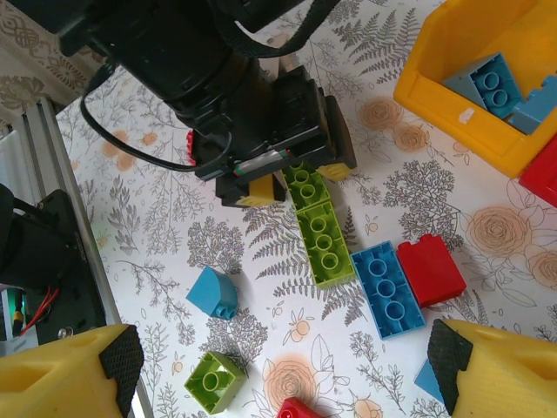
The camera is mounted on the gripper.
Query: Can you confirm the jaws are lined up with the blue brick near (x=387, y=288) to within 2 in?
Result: no
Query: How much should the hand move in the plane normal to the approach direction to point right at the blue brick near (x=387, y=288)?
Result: 7.6 cm right and 8.3 cm down
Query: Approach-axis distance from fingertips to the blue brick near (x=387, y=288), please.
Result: 12.6 cm
